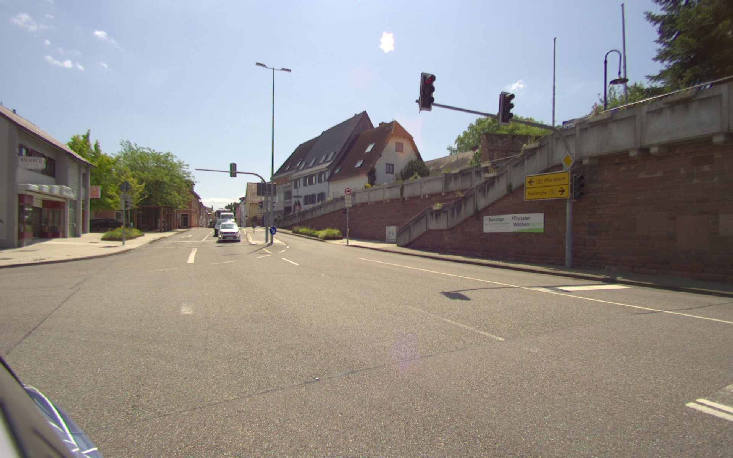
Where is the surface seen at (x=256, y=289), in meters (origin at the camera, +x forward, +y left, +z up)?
(9.21, 2.51, -1.46)

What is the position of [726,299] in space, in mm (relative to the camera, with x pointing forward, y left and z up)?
(8636, -8296, -1585)

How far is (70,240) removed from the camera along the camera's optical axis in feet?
89.0

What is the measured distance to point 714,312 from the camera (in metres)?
6.85

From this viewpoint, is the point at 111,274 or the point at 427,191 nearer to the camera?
the point at 111,274

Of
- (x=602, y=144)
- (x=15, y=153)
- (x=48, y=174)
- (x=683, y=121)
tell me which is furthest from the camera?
(x=48, y=174)

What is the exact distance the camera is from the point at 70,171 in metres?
28.3

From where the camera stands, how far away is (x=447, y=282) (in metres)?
10.2

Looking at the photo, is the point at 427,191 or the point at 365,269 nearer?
the point at 365,269

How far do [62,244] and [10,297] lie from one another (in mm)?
18844

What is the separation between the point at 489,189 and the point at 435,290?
36.6 ft

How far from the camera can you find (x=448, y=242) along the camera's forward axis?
21.7m

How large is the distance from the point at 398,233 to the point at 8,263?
2326 centimetres

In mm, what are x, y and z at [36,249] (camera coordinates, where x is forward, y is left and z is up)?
(21820, 18580, -1184)

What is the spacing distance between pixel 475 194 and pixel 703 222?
9.36 meters

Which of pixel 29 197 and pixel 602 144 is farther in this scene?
pixel 29 197

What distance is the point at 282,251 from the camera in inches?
882

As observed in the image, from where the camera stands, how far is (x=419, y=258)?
813 inches

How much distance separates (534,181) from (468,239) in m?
5.34

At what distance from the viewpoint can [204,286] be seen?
9.72m

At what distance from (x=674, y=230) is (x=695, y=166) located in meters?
1.93

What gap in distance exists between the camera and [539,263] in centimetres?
1599

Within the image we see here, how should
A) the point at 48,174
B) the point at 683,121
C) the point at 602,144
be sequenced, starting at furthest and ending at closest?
the point at 48,174 → the point at 602,144 → the point at 683,121
